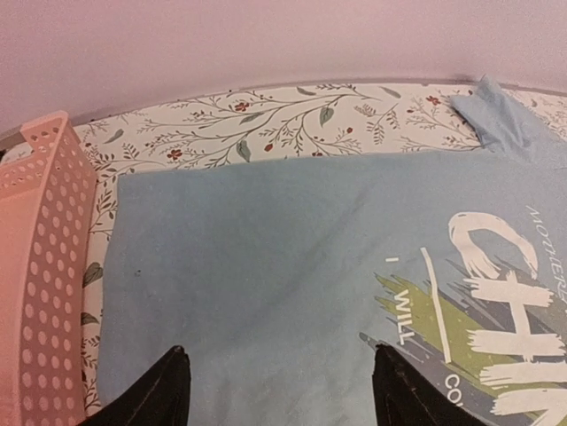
Is the pink basket at (46, 186) leftwards compared to the claw?
a. Yes
b. No
Answer:
a
how much left or right till im lined up with the T-shirt at (276, 268)
Answer:
0.4 centimeters to the left
How far does the pink basket at (46, 186) lie from the point of view of this shot?
a. 39.3 centimeters
b. 58.0 centimeters
c. 18.1 centimeters
d. 26.6 centimeters
Answer:
c
